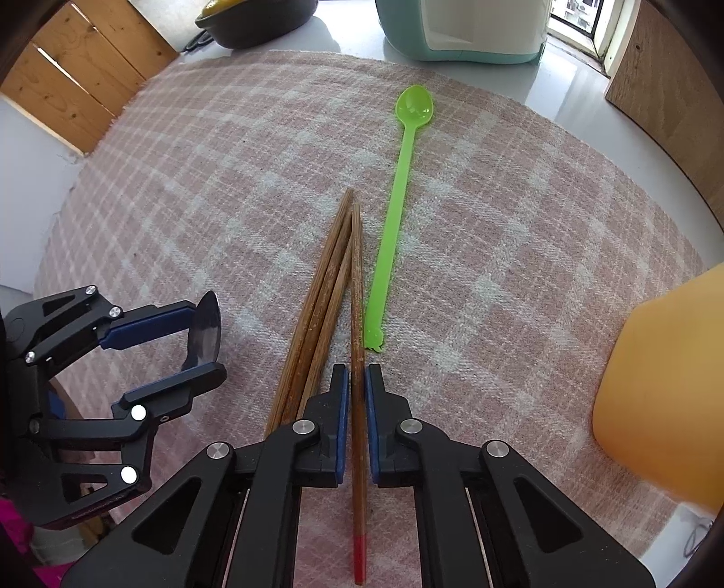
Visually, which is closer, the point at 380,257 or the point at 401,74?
the point at 380,257

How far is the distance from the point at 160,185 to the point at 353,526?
292 millimetres

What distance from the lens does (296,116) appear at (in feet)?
0.556

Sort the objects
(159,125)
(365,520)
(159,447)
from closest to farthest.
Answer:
(365,520), (159,447), (159,125)

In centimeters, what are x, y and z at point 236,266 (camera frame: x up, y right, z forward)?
(2.0, -7.1, 15.3)

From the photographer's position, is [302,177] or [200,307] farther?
[302,177]

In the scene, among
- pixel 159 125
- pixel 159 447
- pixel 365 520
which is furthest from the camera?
pixel 159 125

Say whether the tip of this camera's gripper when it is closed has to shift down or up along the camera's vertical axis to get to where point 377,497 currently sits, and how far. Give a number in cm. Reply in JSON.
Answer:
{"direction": "down", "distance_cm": 6.3}

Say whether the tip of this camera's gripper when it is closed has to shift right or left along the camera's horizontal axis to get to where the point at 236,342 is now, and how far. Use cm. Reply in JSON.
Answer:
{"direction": "left", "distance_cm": 6.8}

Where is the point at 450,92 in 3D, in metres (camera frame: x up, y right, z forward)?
(0.150, 0.067, 0.151)

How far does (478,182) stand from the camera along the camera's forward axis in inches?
5.32

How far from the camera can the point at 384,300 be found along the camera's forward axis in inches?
5.13

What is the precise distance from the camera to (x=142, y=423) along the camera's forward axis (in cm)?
8.0

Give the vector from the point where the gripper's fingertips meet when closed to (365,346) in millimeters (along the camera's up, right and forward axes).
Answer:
(15, 3, 0)

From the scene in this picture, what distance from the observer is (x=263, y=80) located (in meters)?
0.190

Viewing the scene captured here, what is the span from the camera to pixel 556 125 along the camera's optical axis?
13.2cm

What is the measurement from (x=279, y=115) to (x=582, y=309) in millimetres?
240

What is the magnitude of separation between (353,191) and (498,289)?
0.093 meters

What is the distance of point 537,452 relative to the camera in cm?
10.4

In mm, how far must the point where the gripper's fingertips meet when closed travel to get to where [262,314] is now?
61

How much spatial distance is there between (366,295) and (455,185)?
79mm

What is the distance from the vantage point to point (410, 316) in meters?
0.130

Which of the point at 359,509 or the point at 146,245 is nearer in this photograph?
the point at 359,509

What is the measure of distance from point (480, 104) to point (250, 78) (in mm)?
216

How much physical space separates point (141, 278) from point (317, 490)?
19.6 cm

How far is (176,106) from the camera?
219 millimetres

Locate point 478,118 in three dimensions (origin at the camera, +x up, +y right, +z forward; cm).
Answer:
(12.1, 8.0, 14.3)
